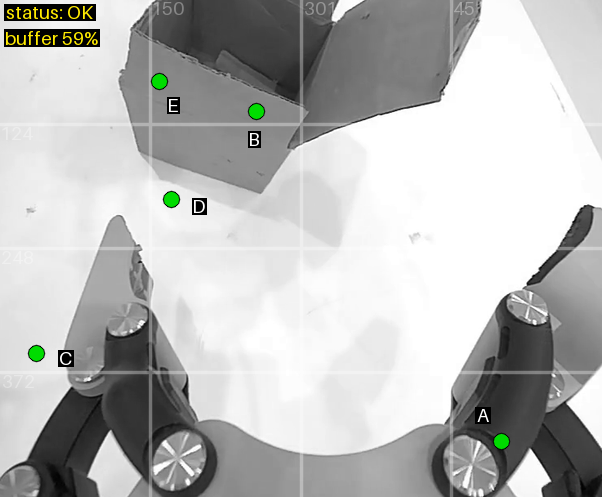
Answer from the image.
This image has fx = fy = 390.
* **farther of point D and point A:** point D
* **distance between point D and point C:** 102 millimetres
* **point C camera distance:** 217 millimetres
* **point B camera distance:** 176 millimetres
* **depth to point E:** 170 millimetres
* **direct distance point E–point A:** 178 millimetres
